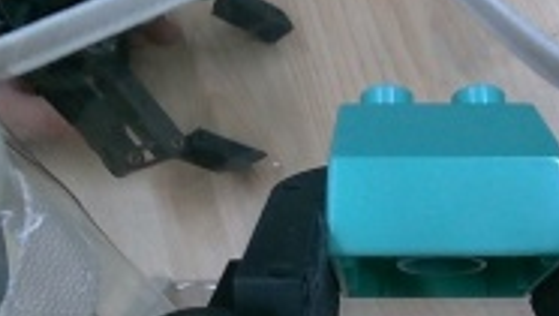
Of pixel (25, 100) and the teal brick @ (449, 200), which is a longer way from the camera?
Pixel (25, 100).

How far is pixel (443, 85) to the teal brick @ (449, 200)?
274 mm.

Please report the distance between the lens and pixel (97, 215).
360 mm.

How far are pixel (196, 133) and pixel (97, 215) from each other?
79 mm.

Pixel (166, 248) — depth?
345 mm.

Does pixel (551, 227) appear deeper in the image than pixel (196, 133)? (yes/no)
No.

